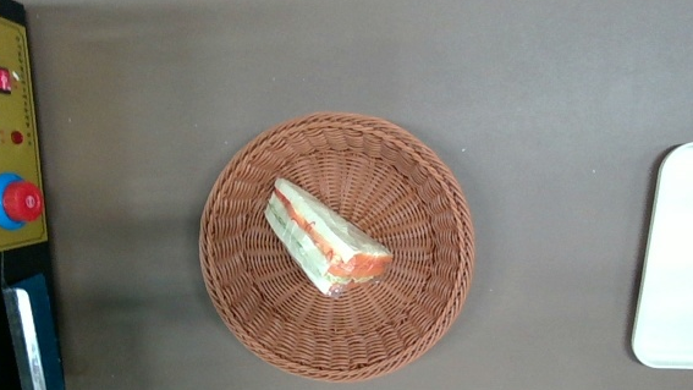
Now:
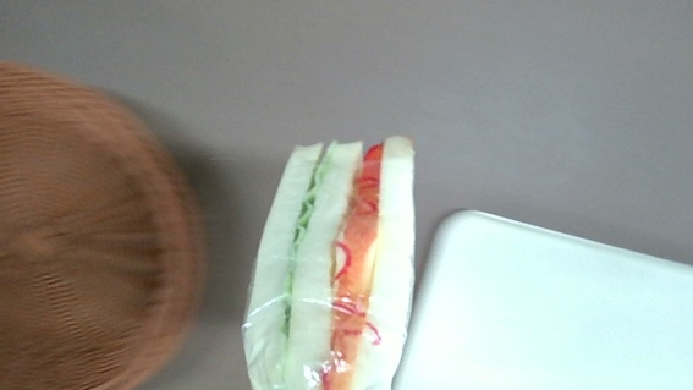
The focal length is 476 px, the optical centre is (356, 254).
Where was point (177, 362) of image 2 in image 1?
[455, 321]
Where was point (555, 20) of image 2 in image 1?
out of view
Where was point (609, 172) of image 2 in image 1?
out of view
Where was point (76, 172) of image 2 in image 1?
[370, 182]
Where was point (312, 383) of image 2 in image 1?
out of view
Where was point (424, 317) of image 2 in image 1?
[662, 246]
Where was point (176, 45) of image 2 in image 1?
[428, 67]
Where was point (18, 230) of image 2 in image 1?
hidden
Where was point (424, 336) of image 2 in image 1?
[664, 264]
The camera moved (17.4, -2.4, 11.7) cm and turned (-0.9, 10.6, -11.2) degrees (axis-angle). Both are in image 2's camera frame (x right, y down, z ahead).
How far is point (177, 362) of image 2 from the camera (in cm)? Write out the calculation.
Match in image 1: (455, 321)
Lens distortion: small
Without the rotation = (455, 321) rotated by (0.9, -10.6, 11.2) degrees = (352, 321)
Parallax in x = 352 - 177 = 175 px
Pixels from centre = 352 - 356 = -4 px
Depth = (focal length × move right - pixels from centre × move ahead) / parallax = (476 × 17.4 - (-4) × 11.7) / 175 = (8282.4 - (-46.8)) / 175 = 8329.2 / 175 = 47.6 cm
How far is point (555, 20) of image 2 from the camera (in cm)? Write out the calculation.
Match in image 1: out of view, so can't triangulate
Depth ≈ 42.5 cm
